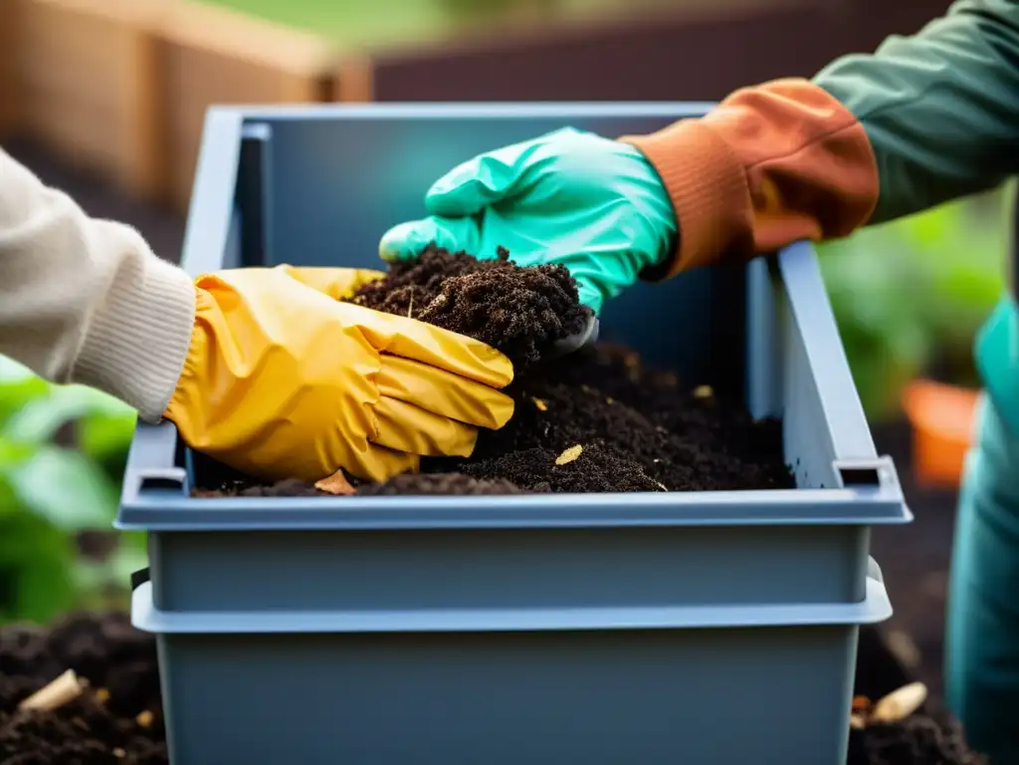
Input: Let me know whether the orange rubber glove @ [328, 379] exceeds 2 in in width.
[A] No
[B] Yes
Output: [B]
Input: Which is farther away in this picture, the compost bin rim @ [523, 513] or the teal rubber glove @ [550, 211]?
[A] the teal rubber glove
[B] the compost bin rim
Output: [A]
Input: What's the grasp width for the teal rubber glove @ [550, 211]?
[A] 10.2 in
[B] 4.4 in
[C] 15.5 in
[D] 6.7 in
Output: [B]
Input: Please report the distance between the lens and the orange rubber glove @ [328, 379].
[A] 83.4 in
[B] 46.4 in
Output: [B]
